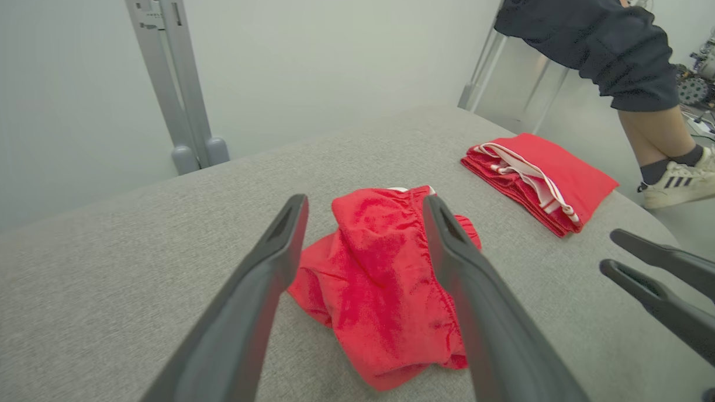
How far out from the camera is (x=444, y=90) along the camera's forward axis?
104.6 centimetres

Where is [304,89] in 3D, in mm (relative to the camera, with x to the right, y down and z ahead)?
(-128, -273, 679)

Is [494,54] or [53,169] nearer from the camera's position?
[53,169]

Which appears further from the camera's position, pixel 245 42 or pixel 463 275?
pixel 245 42

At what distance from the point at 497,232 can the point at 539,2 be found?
101.6cm

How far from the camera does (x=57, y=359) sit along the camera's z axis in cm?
18.2

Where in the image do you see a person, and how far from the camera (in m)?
[598,34], 0.862 m

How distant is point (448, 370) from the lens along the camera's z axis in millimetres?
217

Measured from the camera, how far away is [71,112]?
43.2cm

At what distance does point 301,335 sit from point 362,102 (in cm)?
72.8

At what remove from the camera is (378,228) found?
189mm

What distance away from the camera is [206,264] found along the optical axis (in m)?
0.25

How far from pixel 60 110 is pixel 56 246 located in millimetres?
323

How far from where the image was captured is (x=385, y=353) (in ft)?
0.51

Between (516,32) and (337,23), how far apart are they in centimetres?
74.9

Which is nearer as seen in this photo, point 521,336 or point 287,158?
point 521,336

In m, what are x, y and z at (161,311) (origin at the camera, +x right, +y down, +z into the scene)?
(-0.150, 0.085, 0.215)

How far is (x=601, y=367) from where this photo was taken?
24.5cm
